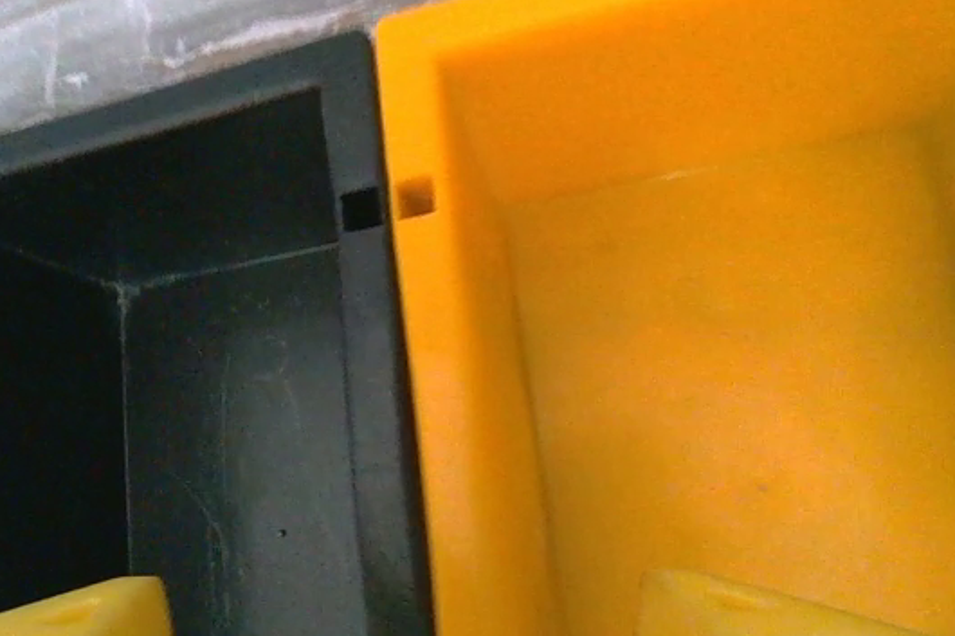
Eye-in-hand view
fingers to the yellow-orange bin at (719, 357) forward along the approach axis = 8.1 cm
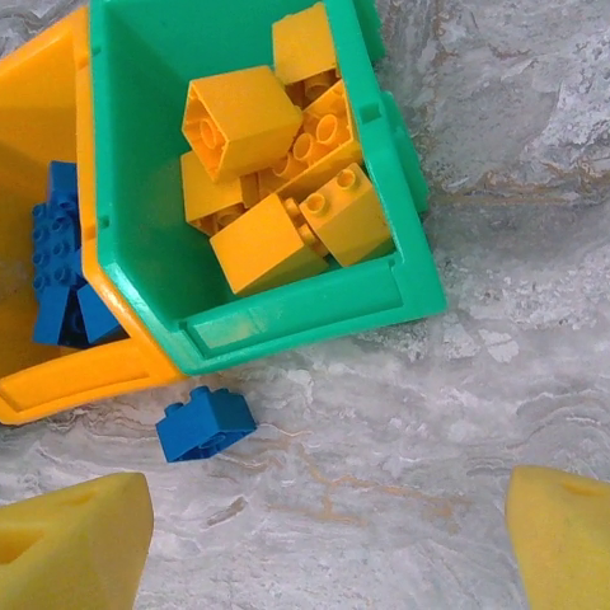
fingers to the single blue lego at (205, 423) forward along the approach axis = 10.4 cm
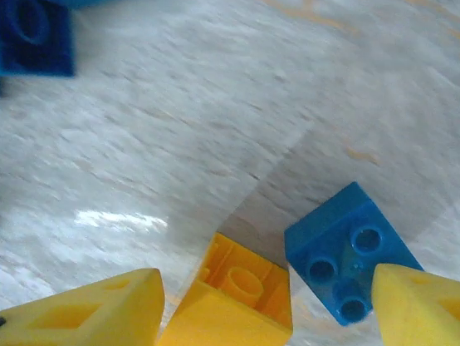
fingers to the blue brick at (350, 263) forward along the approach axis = 0.6 cm
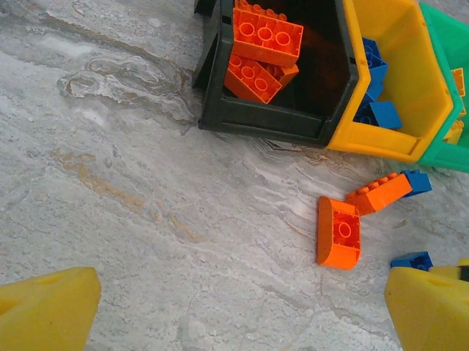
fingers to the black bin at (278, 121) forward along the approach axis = 16.5 cm
